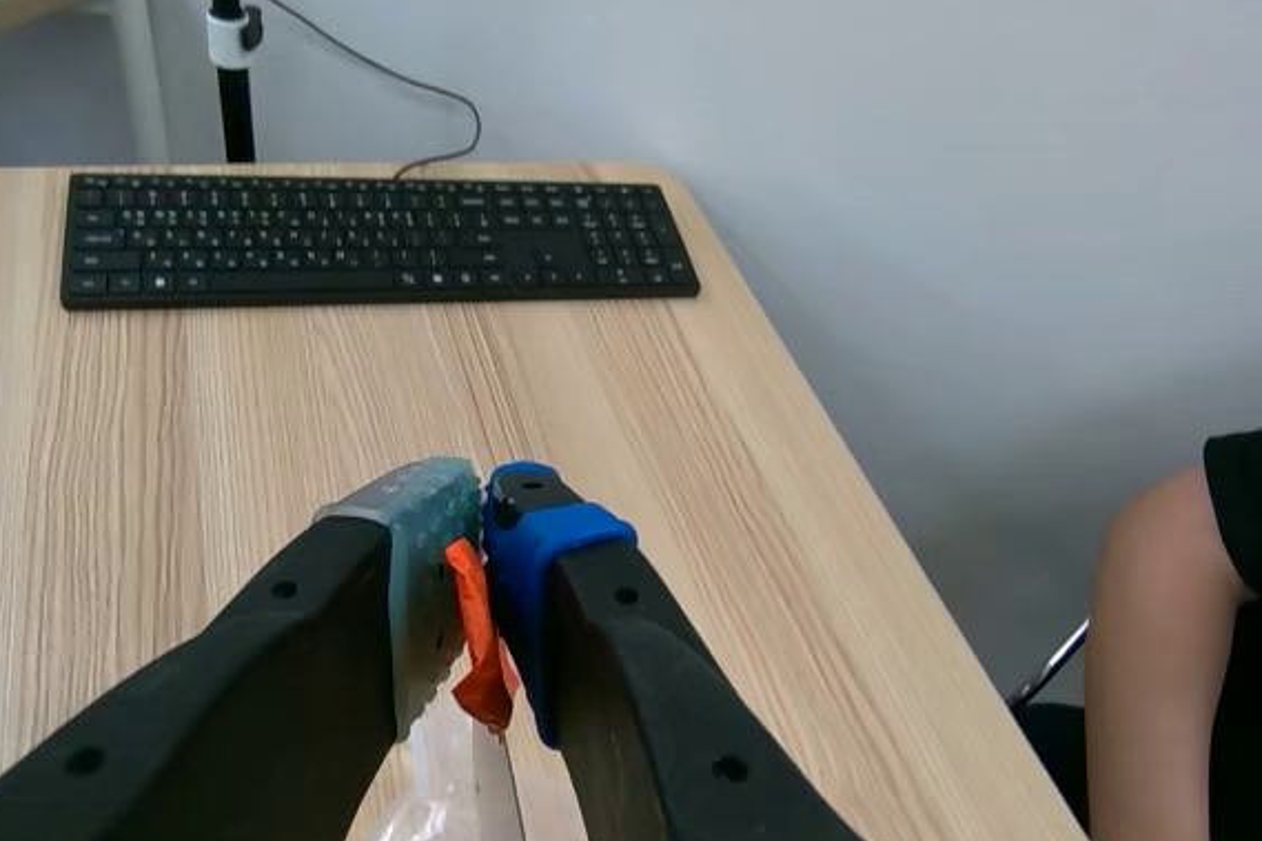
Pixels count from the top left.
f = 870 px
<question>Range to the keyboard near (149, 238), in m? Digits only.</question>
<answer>0.535</answer>
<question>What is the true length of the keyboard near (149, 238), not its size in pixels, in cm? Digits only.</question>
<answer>40.8</answer>
